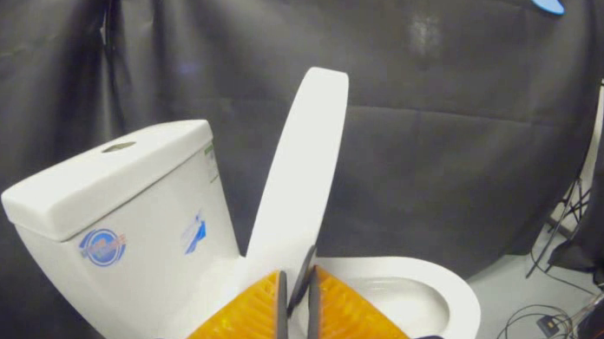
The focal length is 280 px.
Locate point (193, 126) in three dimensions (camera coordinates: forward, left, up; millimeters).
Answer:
(372, 150, 69)

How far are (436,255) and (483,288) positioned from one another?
0.345 metres

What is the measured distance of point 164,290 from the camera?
0.243 m

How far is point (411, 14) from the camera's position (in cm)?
54.2

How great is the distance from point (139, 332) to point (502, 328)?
3.318 ft

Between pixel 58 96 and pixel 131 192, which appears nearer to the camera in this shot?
pixel 131 192

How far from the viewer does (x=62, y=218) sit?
0.141 metres

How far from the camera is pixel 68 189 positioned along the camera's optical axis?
156 mm

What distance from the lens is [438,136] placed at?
0.636m

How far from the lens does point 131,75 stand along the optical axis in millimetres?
536

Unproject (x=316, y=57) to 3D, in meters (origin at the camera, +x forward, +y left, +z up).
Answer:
(0.616, -0.034, 0.299)

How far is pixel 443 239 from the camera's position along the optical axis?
2.396 feet

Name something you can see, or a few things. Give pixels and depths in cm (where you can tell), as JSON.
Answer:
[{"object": "floor", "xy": [516, 290], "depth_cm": 74.9}, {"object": "tank", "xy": [116, 224], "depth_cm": 19.3}, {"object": "seat", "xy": [430, 298], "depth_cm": 37.2}, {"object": "toilet lid", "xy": [300, 168]}]

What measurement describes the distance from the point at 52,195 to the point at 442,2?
802 millimetres

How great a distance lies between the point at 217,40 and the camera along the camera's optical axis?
628 mm

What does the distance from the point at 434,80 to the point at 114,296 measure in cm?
72.4

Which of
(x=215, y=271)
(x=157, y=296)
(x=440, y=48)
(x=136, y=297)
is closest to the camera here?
(x=136, y=297)
